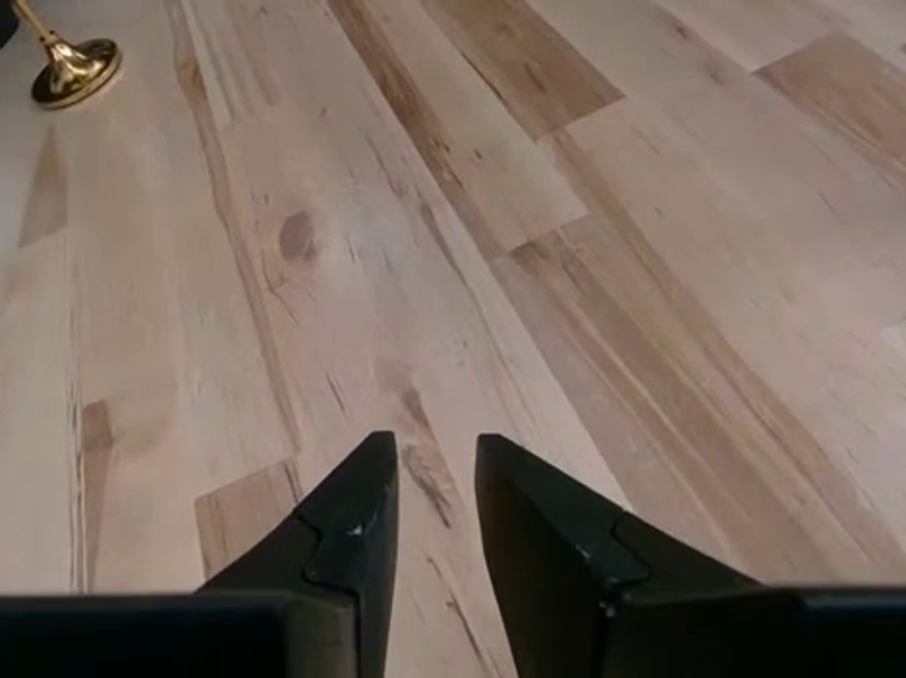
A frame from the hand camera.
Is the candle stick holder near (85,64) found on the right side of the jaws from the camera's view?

Nope.

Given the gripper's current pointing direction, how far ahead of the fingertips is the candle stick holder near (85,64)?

It's 36.7 cm.

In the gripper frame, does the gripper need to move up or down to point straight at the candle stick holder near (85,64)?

You'd move up.

